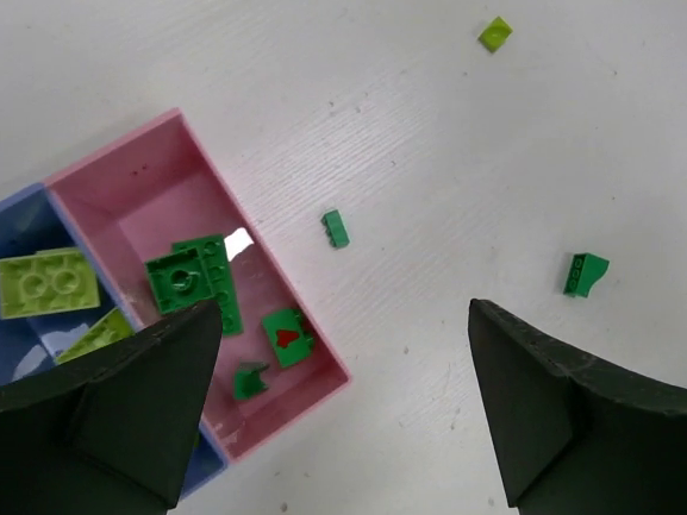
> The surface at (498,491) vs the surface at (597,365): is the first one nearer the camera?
no
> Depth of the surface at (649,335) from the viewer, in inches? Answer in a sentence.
Looking through the camera, the surface at (649,335) is about 13.6 inches away.
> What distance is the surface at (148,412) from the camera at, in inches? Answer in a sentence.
The camera is separated from the surface at (148,412) by 4.0 inches.
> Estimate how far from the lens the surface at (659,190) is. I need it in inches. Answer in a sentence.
Relative to the camera, the surface at (659,190) sits at a depth of 13.9 inches.
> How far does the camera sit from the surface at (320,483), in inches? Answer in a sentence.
The z-distance from the camera to the surface at (320,483) is 12.1 inches.
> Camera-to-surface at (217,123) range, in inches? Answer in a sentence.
The surface at (217,123) has a depth from the camera of 12.2 inches.
